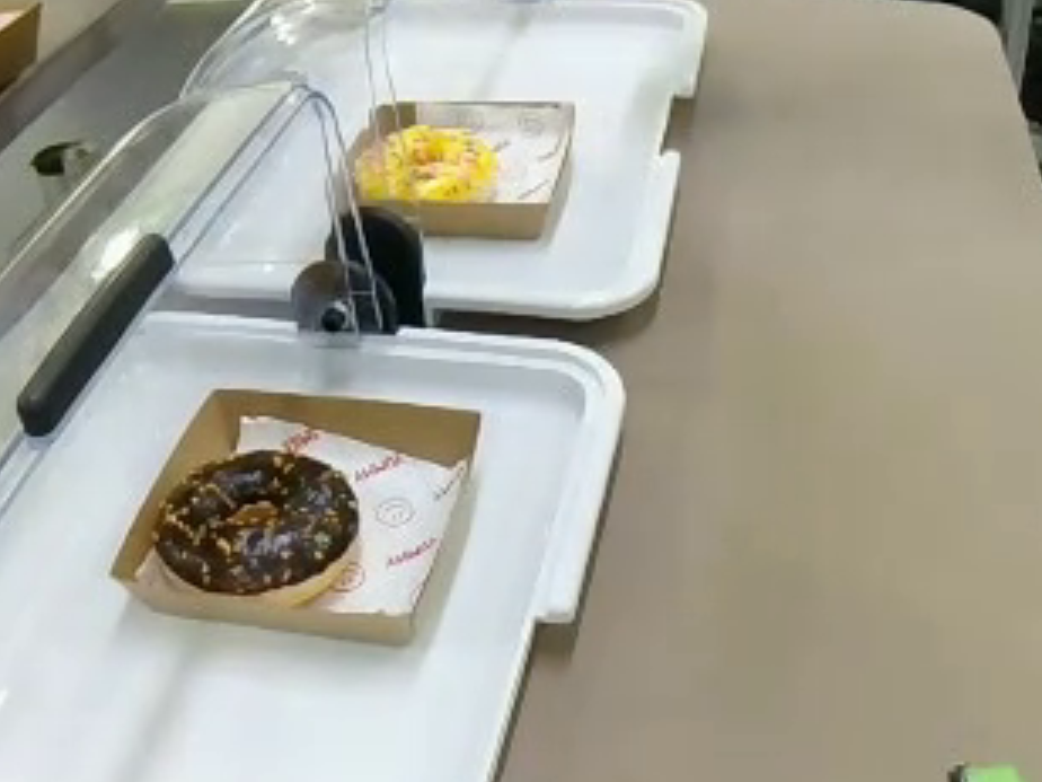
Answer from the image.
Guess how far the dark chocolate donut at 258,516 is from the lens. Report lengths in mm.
The dark chocolate donut at 258,516 sits about 543 millimetres away.
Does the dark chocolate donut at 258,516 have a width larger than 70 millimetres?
yes
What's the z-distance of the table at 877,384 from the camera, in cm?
Estimated at 63.3 centimetres.
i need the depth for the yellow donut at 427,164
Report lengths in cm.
I'd say 76.4 centimetres.
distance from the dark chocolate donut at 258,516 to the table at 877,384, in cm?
Approximately 32.9 centimetres.
